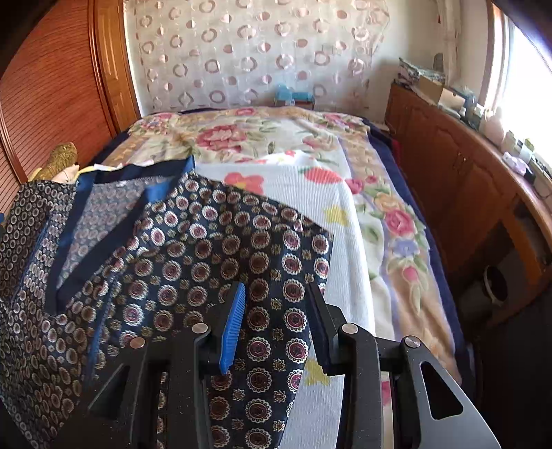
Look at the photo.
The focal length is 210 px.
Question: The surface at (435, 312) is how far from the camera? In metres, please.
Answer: 0.358

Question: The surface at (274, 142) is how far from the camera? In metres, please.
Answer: 0.799

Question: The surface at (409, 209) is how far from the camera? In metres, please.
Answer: 0.561

